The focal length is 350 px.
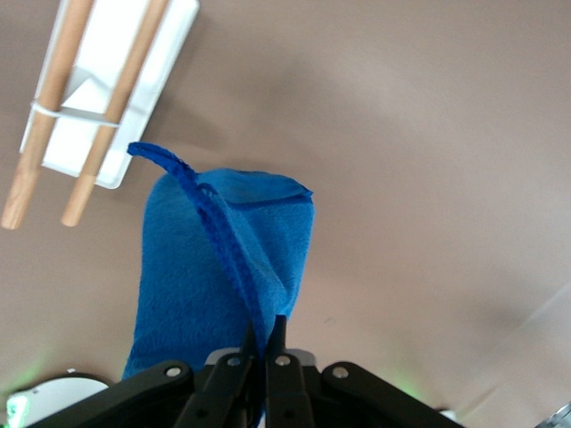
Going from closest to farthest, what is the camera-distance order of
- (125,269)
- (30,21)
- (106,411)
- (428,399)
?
(106,411) → (30,21) → (125,269) → (428,399)

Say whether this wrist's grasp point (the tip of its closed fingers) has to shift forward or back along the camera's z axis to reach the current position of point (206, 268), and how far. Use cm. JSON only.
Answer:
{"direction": "forward", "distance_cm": 5.5}

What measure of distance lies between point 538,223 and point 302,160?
54.7 centimetres

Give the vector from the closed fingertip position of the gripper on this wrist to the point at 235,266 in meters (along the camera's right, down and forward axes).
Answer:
(-0.019, -0.035, 0.032)

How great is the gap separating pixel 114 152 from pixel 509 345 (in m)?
1.099

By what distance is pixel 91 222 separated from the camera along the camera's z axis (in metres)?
0.458

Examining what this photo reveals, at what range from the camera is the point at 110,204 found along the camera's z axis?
1.483 ft

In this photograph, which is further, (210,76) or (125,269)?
(125,269)

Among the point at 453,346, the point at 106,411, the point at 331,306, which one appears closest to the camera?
the point at 106,411

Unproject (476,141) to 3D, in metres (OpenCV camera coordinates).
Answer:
(0.302, -0.123, 0.550)

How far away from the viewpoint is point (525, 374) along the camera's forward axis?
1116 mm

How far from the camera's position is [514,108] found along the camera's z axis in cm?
53.5

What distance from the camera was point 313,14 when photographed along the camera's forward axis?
39.2cm

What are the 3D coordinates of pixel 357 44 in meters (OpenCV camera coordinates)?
(0.085, -0.213, 0.421)

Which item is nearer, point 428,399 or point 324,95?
point 324,95

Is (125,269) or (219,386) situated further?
(125,269)

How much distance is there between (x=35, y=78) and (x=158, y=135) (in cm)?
13.0

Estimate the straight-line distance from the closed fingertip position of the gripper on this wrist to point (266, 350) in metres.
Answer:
0.038

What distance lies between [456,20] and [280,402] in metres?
0.508

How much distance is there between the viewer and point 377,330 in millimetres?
762

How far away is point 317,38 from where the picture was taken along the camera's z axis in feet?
1.335

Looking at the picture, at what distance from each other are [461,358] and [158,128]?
960mm

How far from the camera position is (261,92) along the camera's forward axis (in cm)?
42.4

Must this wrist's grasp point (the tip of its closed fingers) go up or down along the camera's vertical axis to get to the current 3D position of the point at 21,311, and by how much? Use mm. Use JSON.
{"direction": "down", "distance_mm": 76}

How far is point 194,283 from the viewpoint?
0.216 meters

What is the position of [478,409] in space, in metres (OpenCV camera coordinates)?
(0.654, 0.659, 1.176)

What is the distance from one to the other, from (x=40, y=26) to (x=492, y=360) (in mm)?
1227
